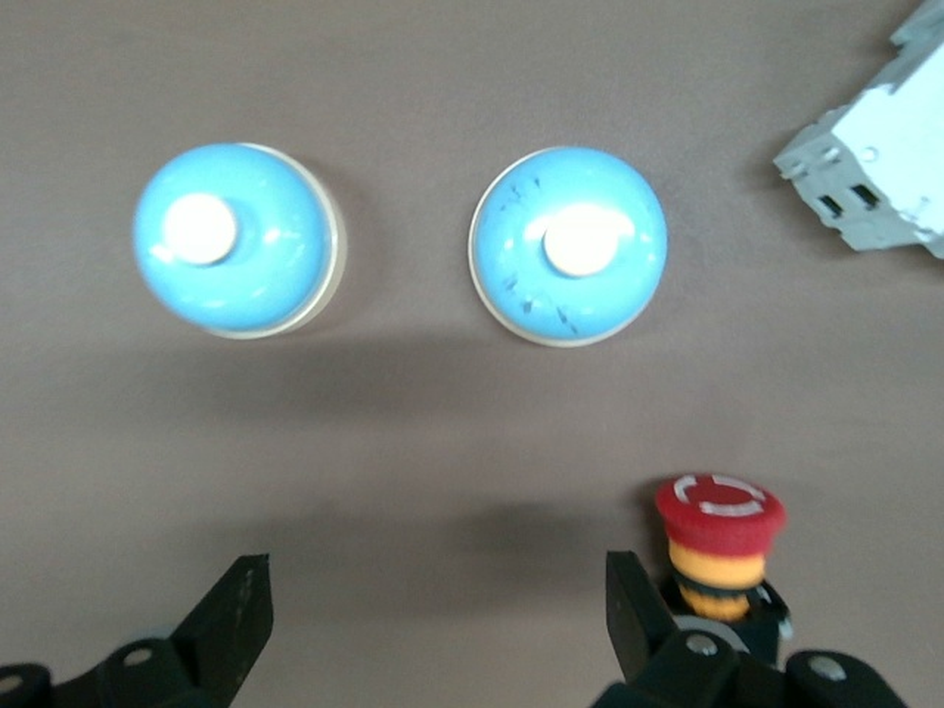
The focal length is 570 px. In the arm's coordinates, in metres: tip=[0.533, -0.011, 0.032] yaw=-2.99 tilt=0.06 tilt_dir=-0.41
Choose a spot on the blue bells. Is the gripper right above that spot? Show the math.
Blue bells: at (570, 247)
Spot straight below the gripper: (450, 513)
Gap right in the image ≈ 0.038 m
Gap up in the image ≈ 0.090 m
Image right, in the arm's axes = (cos(yaw), sin(yaw)) = (cos(-2.99), sin(-2.99)) = (-0.989, -0.151)
Image up, in the arm's axes = (-sin(yaw), cos(yaw)) = (0.151, -0.989)
Move = gap right × image right + gap up × image up = 0.038 × (-0.989, -0.151) + 0.090 × (0.151, -0.989) = (-0.024, -0.095) m
Goal = tip + move = (0.533, -0.011) + (-0.024, -0.095) = (0.509, -0.106) m
Length of the move = √((-0.024)² + (-0.095)²) = 0.098 m
Lined up (within 0.02 m)? 0.098 ≥ 0.02, so no
